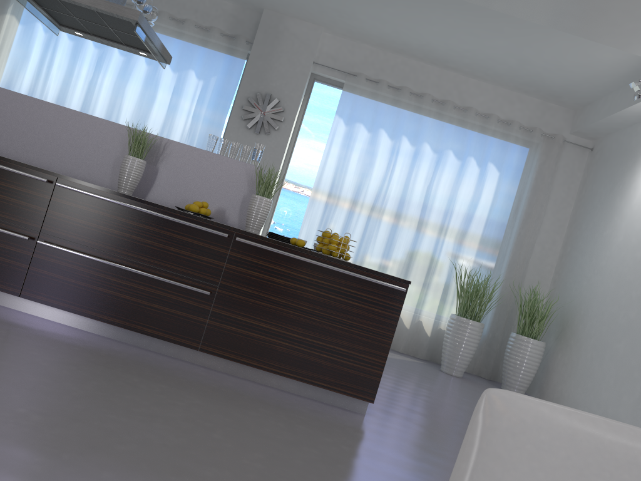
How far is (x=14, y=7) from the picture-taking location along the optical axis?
6731 millimetres

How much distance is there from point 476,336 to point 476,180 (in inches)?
74.7

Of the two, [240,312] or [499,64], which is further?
[499,64]

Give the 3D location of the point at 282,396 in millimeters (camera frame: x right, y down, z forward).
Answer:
(-220, 902, 3219)

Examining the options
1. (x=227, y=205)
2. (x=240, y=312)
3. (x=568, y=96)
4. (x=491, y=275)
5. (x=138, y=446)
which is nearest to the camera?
(x=138, y=446)

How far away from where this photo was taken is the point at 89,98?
671 cm

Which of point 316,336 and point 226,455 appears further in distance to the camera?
point 316,336

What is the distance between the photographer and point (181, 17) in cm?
683

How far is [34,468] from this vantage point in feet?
5.34

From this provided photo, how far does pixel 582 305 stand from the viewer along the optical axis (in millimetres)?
5958

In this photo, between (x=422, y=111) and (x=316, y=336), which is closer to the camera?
(x=316, y=336)

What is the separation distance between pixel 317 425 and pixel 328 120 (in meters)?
4.79

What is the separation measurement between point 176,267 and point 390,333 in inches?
52.4

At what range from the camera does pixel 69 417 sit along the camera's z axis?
2.05 meters

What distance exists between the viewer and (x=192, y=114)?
6.70 m

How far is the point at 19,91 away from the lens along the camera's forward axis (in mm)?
6712

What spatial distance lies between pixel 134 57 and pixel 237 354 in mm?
4853

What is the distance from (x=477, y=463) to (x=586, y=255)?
21.6 feet

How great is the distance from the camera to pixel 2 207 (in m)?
3.27

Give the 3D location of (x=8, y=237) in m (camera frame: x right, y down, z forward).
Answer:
(-1.84, -0.02, 3.27)

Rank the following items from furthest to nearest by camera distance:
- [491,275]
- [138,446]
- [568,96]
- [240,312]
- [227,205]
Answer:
[568,96] > [491,275] > [227,205] > [240,312] > [138,446]

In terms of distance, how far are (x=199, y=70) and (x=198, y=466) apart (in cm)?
564

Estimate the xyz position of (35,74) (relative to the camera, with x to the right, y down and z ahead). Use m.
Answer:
(-3.42, -1.99, 6.67)
